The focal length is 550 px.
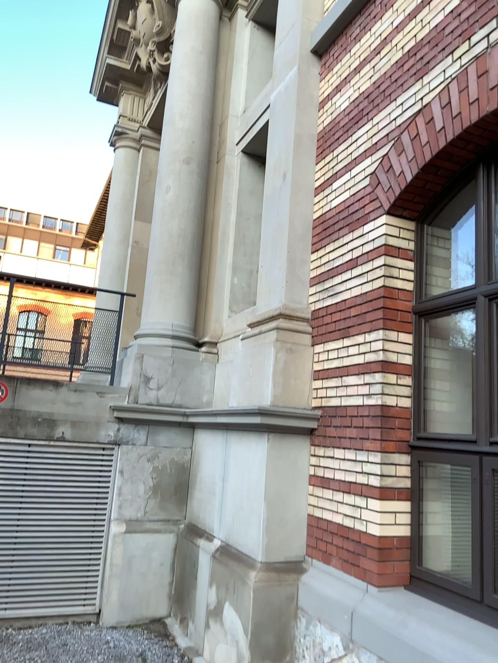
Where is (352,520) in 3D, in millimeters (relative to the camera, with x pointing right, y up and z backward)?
(670, -1257, -3521)

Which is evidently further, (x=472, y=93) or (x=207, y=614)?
(x=207, y=614)

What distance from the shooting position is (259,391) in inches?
167

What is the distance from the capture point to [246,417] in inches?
167

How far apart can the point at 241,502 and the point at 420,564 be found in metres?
1.40

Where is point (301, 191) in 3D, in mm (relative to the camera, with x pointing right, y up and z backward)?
(436, 1096, -4539)

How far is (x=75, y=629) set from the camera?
477 centimetres

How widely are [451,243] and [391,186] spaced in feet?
2.20

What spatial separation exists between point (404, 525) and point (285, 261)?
221 cm

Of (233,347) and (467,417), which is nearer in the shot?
(467,417)

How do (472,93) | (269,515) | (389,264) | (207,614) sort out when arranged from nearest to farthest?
(472,93) → (389,264) → (269,515) → (207,614)

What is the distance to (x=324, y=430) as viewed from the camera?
12.9 feet

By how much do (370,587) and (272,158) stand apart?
140 inches

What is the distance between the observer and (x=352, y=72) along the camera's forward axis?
169 inches

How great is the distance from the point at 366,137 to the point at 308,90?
102 cm

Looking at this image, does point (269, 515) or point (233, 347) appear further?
point (233, 347)

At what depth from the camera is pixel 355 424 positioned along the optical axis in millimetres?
3645

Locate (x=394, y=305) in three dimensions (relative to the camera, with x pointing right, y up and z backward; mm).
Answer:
(958, 123, -3604)

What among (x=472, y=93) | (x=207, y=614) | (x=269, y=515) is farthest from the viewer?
(x=207, y=614)

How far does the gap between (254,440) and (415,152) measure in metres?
2.32

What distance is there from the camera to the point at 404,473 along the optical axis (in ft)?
10.7

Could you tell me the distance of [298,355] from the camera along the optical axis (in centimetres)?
423

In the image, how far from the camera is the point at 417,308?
3.59 meters
